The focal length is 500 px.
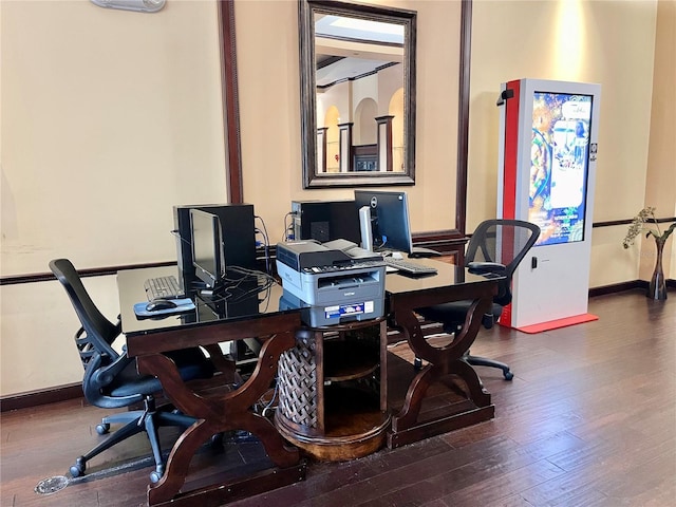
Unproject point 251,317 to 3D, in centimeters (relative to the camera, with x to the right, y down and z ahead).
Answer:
(-35, 26, 206)

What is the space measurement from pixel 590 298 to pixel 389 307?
3.78m

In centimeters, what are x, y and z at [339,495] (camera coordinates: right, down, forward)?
(1, 104, 214)

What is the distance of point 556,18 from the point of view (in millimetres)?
4531

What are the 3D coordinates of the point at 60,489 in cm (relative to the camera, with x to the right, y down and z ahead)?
(-123, 105, 221)

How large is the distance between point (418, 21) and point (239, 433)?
3.18 meters

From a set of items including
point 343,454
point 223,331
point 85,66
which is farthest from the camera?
point 85,66

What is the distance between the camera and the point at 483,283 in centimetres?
260

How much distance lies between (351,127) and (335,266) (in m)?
1.78

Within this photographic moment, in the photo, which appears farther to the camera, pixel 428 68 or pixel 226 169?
pixel 428 68

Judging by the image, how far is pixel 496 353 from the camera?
12.3 feet

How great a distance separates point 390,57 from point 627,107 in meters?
2.95

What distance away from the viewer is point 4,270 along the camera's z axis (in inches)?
113

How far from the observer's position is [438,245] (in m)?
4.16

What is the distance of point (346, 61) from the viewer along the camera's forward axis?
11.8ft

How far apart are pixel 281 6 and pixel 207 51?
0.60 m

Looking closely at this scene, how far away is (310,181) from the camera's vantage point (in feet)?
11.8

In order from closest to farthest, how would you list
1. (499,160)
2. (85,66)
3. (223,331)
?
(223,331) → (85,66) → (499,160)

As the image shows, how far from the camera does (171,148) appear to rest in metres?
3.17

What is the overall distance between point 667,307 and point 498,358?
2.41 metres

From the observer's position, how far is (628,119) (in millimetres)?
5180

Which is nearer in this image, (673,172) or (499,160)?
(499,160)

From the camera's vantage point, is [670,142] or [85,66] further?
[670,142]
